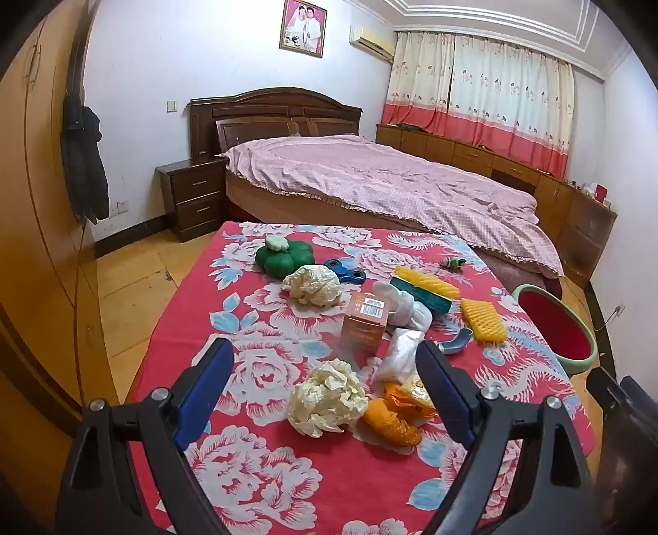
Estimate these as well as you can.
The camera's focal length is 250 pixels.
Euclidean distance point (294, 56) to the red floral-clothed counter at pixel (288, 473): 272.5 cm.
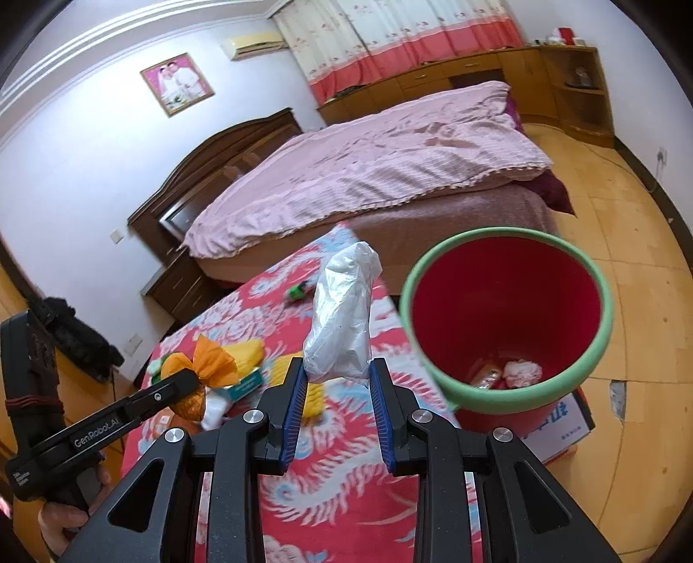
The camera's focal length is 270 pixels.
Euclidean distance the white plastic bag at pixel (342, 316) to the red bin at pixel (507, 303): 35.3 cm.
